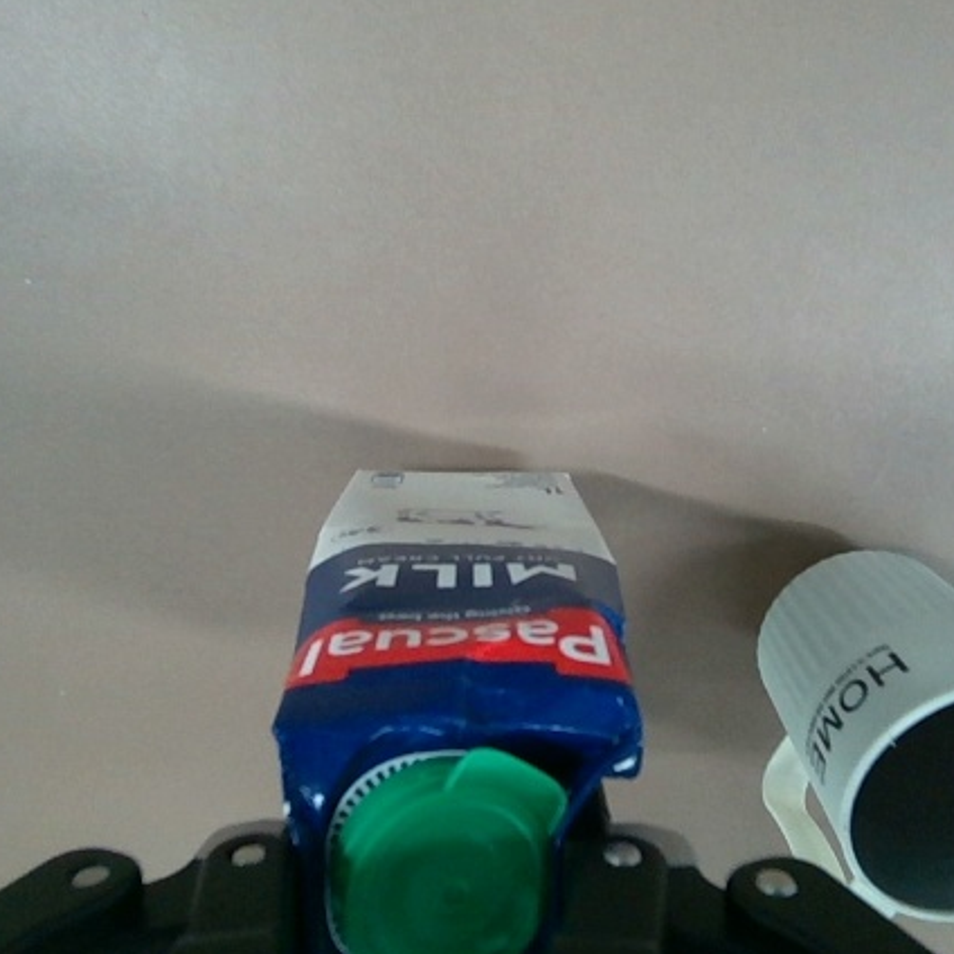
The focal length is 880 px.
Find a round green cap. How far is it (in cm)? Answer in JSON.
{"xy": [444, 851], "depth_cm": 11.3}
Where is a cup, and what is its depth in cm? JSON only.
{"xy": [898, 685], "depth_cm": 24.6}
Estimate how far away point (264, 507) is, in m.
0.34
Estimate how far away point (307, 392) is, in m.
0.33
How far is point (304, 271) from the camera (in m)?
0.32
